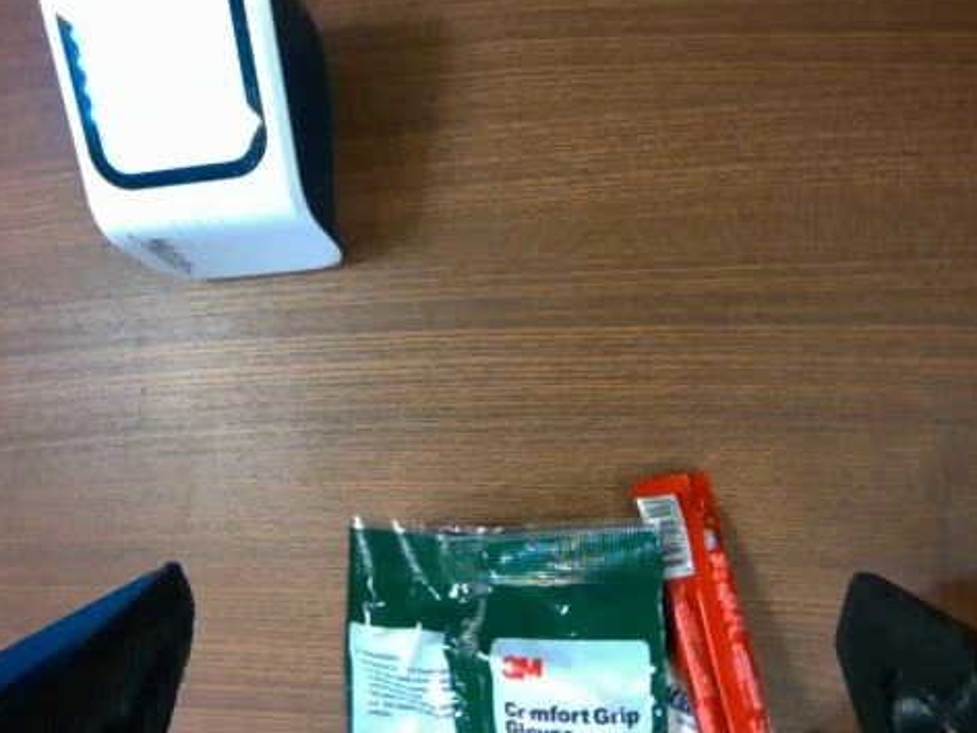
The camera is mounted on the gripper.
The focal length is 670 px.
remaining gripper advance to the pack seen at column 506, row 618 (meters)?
0.123 meters
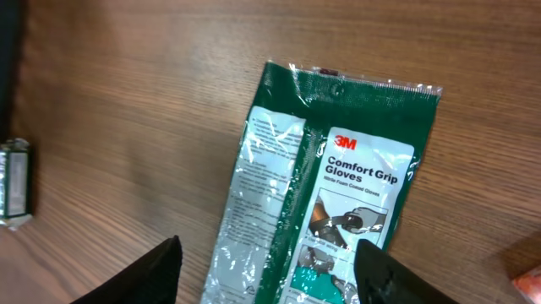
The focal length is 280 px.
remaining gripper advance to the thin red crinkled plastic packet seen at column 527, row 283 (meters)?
0.046 meters
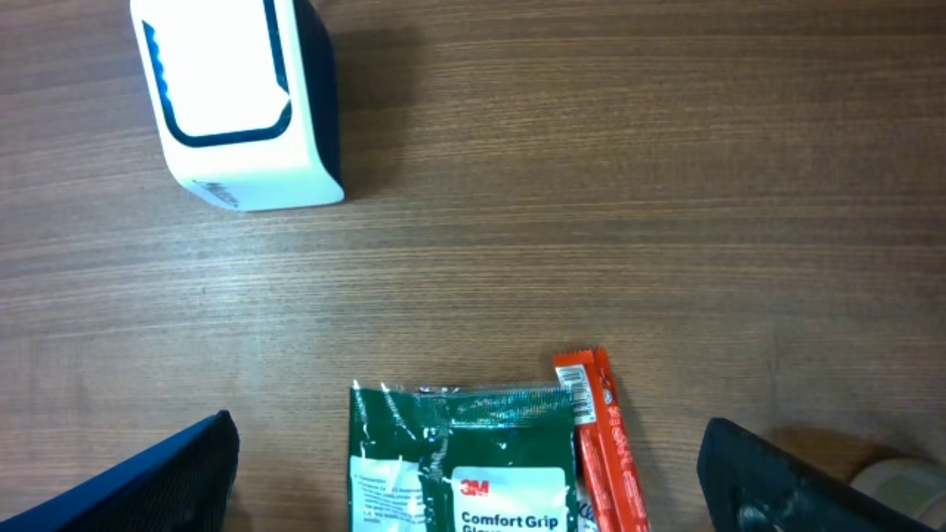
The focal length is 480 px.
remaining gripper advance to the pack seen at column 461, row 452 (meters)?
0.123 meters
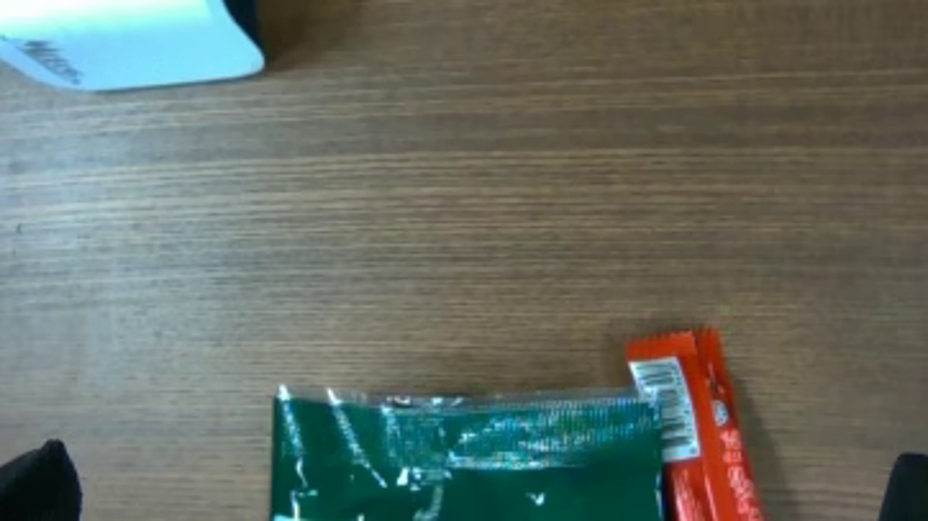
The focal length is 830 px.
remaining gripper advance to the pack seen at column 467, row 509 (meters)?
0.123 meters
